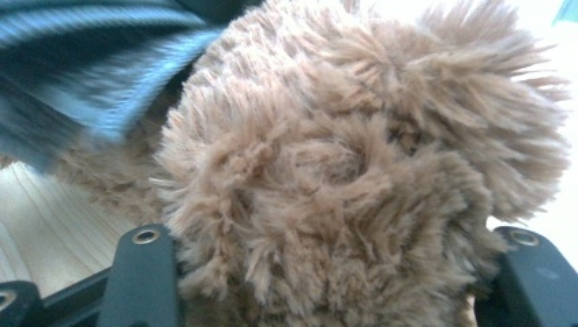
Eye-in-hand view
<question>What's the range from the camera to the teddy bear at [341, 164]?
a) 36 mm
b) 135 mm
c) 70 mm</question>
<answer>c</answer>
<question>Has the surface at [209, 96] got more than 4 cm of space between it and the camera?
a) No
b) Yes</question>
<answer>b</answer>
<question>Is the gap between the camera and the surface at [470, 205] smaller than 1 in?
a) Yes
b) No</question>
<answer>b</answer>
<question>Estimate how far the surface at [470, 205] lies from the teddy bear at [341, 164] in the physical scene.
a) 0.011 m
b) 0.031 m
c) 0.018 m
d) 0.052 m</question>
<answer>b</answer>
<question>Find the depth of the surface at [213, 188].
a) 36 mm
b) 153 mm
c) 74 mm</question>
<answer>c</answer>
